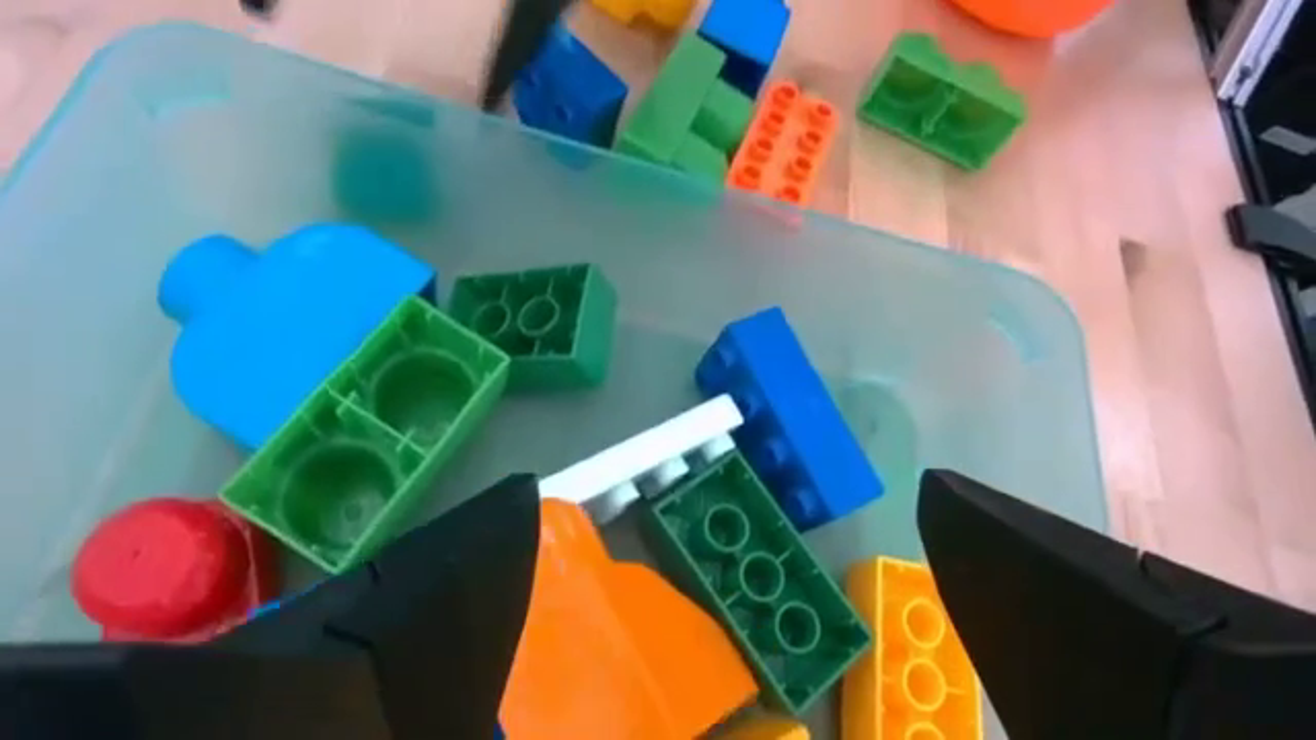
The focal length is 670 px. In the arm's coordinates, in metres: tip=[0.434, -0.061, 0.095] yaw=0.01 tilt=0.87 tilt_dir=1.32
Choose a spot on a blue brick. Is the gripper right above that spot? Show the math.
Blue brick: pixel (792, 420)
Going straight down, the gripper lands at: (634, 566)
Error right in the picture ≈ 0.045 m
Error up in the picture ≈ 0.044 m
Picture right, in the arm's axes = (cos(yaw), sin(yaw)) = (cos(0.01), sin(0.01)) = (1.000, 0.010)
Picture up, in the arm's axes = (-sin(yaw), cos(yaw)) = (-0.010, 1.000)
Move = error right × picture right + error up × picture up = 0.045 × (1.000, 0.010) + 0.044 × (-0.010, 1.000) = (0.045, 0.044) m
Goal = tip + move = (0.434, -0.061) + (0.045, 0.044) = (0.479, -0.017) m
Length of the move = √(0.045² + 0.044²) = 0.063 m
Lined up (within 0.02 m)? 0.063 ≥ 0.02, so no
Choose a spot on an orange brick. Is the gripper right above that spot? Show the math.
Orange brick: pixel (607, 648)
Going straight down, the gripper lands at: (634, 566)
Error right in the picture ≈ -0.007 m
Error up in the picture ≈ -0.019 m
Picture right, in the arm's axes = (cos(yaw), sin(yaw)) = (cos(0.01), sin(0.01)) = (1.000, 0.010)
Picture up, in the arm's axes = (-sin(yaw), cos(yaw)) = (-0.010, 1.000)
Move = error right × picture right + error up × picture up = -0.007 × (1.000, 0.010) + (-0.019) × (-0.010, 1.000) = (-0.007, -0.019) m
Goal = tip + move = (0.434, -0.061) + (-0.007, -0.019) = (0.427, -0.080) m
Length of the move = √((-0.007)² + (-0.019)²) = 0.02025 m
Lined up (within 0.02 m)? 0.02025 ≥ 0.02, so no
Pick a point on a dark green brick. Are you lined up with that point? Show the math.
Dark green brick: pixel (751, 580)
Going straight down, the gripper lands at: (634, 566)
Error right in the picture ≈ 0.038 m
Error up in the picture ≈ 0.002 m
Picture right, in the arm's axes = (cos(yaw), sin(yaw)) = (cos(0.01), sin(0.01)) = (1.000, 0.010)
Picture up, in the arm's axes = (-sin(yaw), cos(yaw)) = (-0.010, 1.000)
Move = error right × picture right + error up × picture up = 0.038 × (1.000, 0.010) + 0.002 × (-0.010, 1.000) = (0.038, 0.002) m
Goal = tip + move = (0.434, -0.061) + (0.038, 0.002) = (0.472, -0.059) m
Length of the move = √(0.038² + 0.002²) = 0.038 m
Lined up (within 0.02 m)? 0.038 ≥ 0.02, so no
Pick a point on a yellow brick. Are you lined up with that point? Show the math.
Yellow brick: pixel (918, 648)
Going straight down, the gripper lands at: (634, 566)
Error right in the picture ≈ 0.085 m
Error up in the picture ≈ -0.016 m
Picture right, in the arm's axes = (cos(yaw), sin(yaw)) = (cos(0.01), sin(0.01)) = (1.000, 0.010)
Picture up, in the arm's axes = (-sin(yaw), cos(yaw)) = (-0.010, 1.000)
Move = error right × picture right + error up × picture up = 0.085 × (1.000, 0.010) + (-0.016) × (-0.010, 1.000) = (0.085, -0.015) m
Goal = tip + move = (0.434, -0.061) + (0.085, -0.015) = (0.519, -0.076) m
Length of the move = √(0.085² + (-0.015)²) = 0.086 m
Lined up (within 0.02 m)? 0.086 ≥ 0.02, so no
